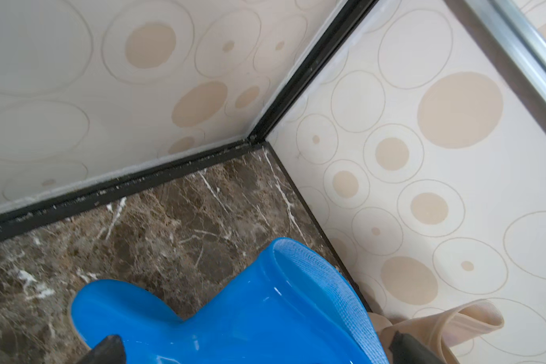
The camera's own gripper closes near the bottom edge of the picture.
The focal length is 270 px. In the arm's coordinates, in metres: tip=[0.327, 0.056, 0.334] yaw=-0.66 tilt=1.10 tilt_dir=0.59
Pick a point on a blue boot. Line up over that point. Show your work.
Blue boot: pixel (287, 322)
Spot straight below the gripper: (137, 363)
Gap right in the picture ≈ 0.074 m
Gap up in the picture ≈ 0.022 m
Picture right, in the arm's axes = (cos(yaw), sin(yaw)) = (cos(-0.66), sin(-0.66)) = (0.790, -0.613)
Picture up, in the arm's axes = (-sin(yaw), cos(yaw)) = (0.613, 0.790)
Move = gap right × picture right + gap up × picture up = 0.074 × (0.790, -0.613) + 0.022 × (0.613, 0.790) = (0.072, -0.028) m
New position = tip + move = (0.327, 0.056) + (0.072, -0.028) = (0.399, 0.028) m
Length of the move = √(0.072² + (-0.028)²) = 0.077 m
Lined up before moving (within 0.02 m)? 0.077 ≥ 0.02, so no
